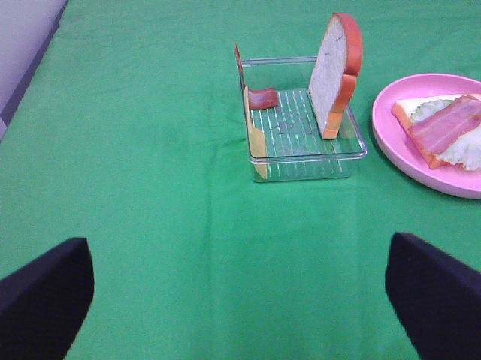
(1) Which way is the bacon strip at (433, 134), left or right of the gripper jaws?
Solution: Right
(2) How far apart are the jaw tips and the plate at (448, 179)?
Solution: 0.402 meters
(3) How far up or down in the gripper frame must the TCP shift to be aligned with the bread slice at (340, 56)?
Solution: Up: 0.036 meters
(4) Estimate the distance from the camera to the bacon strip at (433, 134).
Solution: 0.455 meters
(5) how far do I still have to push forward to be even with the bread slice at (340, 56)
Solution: 0.338 meters
